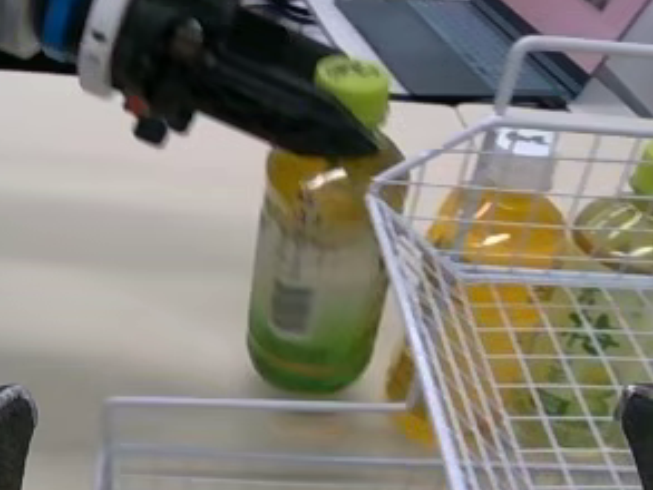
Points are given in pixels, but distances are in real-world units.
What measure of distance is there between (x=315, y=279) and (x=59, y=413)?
0.14 meters

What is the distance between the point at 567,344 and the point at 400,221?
5.54 inches

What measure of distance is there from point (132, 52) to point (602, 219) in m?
0.20

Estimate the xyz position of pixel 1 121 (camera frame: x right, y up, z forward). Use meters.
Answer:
(-0.230, 0.087, 0.611)

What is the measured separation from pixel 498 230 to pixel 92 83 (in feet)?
0.56

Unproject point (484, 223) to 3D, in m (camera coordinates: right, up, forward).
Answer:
(0.059, 0.007, 0.334)

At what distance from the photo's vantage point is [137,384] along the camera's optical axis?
1.358 ft

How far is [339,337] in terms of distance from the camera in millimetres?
398

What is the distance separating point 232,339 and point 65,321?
8.8 cm

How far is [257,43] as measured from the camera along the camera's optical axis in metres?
0.35

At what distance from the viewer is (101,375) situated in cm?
41.6

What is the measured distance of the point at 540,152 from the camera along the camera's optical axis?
0.34m

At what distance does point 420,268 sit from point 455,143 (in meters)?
0.04

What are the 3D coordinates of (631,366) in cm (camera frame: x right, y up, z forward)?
(13.0, -5.2, 37.8)

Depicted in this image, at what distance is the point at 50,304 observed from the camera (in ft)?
1.50

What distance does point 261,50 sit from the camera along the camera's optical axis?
35.4cm

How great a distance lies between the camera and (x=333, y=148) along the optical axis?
346mm

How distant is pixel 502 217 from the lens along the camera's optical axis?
35.2 centimetres
